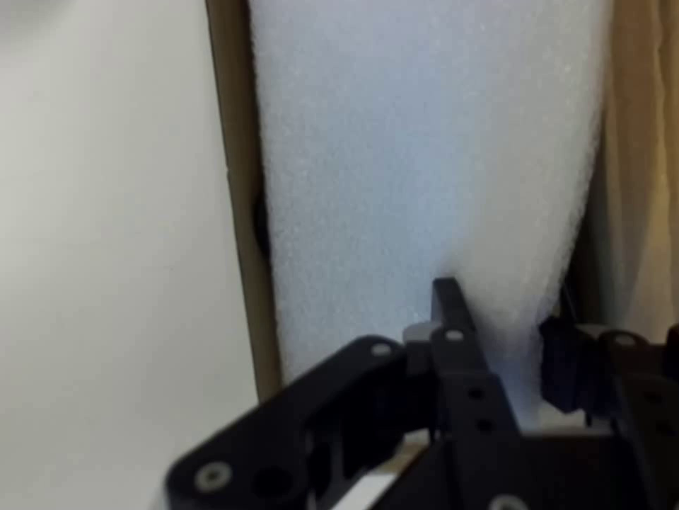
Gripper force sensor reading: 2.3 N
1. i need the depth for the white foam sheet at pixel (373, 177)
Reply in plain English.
Close to 0.194m.
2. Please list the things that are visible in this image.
A black gripper, a piece of white foam, brown cardboard and a pale, plain surface are visible.
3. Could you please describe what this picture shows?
The picture shows a black robotic gripper with its fingers at a piece of white foam, which lies between brown cardboard edges beside a pale surface.
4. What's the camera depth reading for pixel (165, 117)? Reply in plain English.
Estimated at 0.227m.
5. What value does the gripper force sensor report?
2.3 N
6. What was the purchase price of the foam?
The photo cannot tell.
